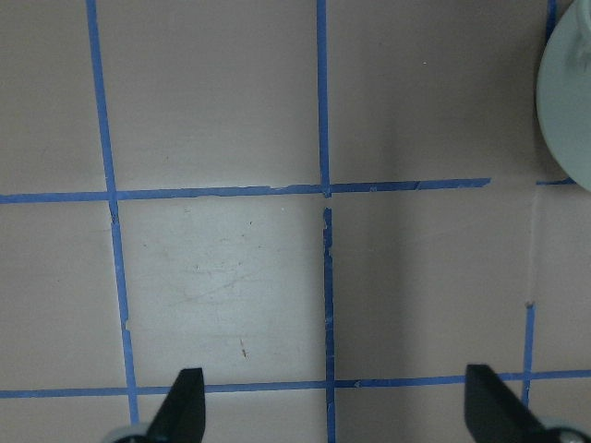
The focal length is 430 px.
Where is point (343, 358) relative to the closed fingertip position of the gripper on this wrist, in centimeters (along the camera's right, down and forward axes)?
(4.2, 10.6, 35.7)

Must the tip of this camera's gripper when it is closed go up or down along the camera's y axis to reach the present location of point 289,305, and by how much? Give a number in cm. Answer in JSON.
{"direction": "down", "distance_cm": 4.0}

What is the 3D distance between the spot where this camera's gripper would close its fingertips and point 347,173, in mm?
340

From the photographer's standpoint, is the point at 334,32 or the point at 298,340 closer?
the point at 334,32

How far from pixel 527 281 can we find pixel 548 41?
26.4 centimetres

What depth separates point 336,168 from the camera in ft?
1.56

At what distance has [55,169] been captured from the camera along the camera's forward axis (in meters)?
0.47

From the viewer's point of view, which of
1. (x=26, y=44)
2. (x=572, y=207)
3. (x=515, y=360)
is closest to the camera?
(x=26, y=44)

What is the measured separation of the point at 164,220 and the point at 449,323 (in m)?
0.35

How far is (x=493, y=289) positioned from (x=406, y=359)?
13.2 centimetres

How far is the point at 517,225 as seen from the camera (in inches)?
19.34

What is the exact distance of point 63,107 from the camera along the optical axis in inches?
18.16

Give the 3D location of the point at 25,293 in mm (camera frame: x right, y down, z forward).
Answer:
(-317, 81, 497)

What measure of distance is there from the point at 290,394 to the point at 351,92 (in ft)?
1.19

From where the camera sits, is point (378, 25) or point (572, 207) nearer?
point (378, 25)

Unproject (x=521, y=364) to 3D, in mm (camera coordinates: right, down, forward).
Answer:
(272, 172, 521)

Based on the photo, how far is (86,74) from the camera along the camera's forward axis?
456 mm

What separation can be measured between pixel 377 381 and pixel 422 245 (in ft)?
0.58

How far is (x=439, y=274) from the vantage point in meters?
0.50

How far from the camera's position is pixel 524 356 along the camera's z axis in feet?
1.71

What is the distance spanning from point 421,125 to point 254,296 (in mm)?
271

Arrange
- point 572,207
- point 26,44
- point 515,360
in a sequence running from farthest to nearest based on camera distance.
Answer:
point 515,360, point 572,207, point 26,44

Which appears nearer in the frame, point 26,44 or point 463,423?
point 26,44

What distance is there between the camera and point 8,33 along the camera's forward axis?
0.45m

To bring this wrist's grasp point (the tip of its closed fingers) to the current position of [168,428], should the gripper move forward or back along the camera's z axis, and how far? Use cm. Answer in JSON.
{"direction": "back", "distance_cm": 4.9}

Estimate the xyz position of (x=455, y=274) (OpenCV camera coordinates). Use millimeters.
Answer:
(184, 60, 501)

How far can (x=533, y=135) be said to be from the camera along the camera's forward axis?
47.4 cm
